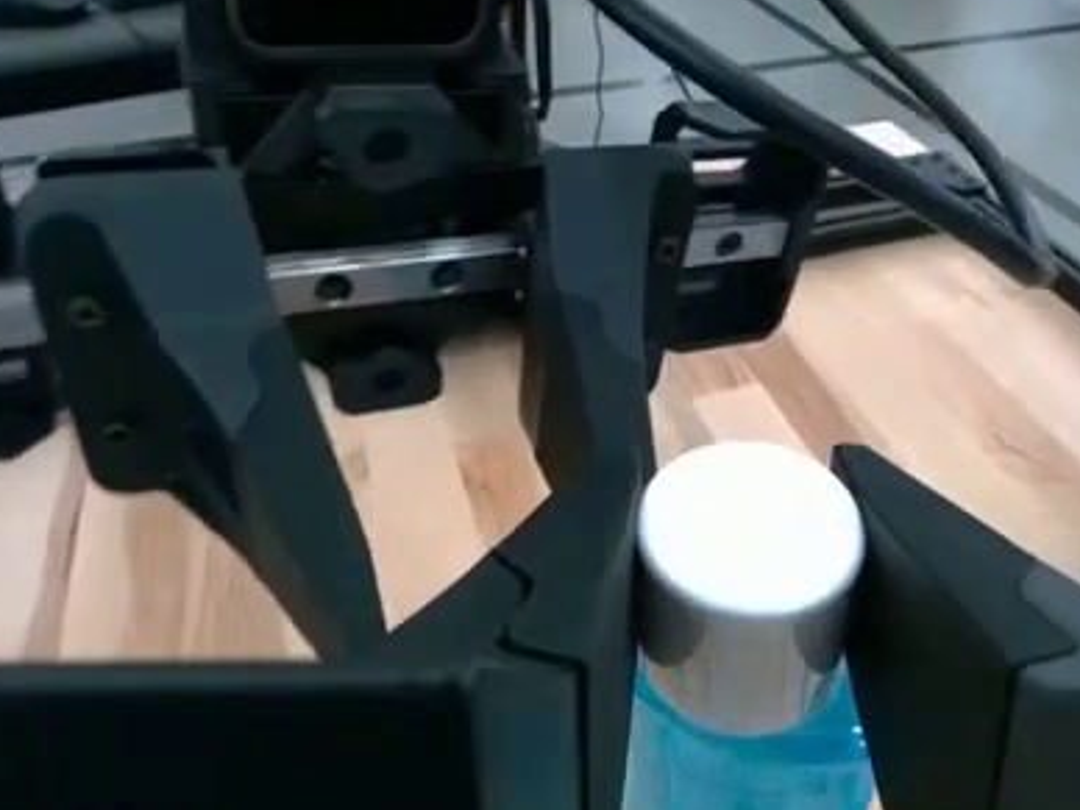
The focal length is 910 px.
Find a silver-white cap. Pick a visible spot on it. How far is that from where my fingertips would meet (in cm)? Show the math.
Where the fingertips would meet: at (734, 480), depth ≈ 10.9 cm
Silver-white cap: at (750, 530), depth ≈ 8.7 cm
Forward = object depth - fingertip depth = 8.7 - 10.9 = -2.2 cm
Right of the fingertips ≈ -0.1 cm
Down from the fingertips ≈ 0.1 cm
Distance = √(forward² + right² + down²) = √((-2.2)² + (-0.1)² + 0.1²) = 2.2 cm
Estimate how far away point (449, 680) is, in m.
0.036
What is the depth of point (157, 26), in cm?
78.6
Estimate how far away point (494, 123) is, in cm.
17.0
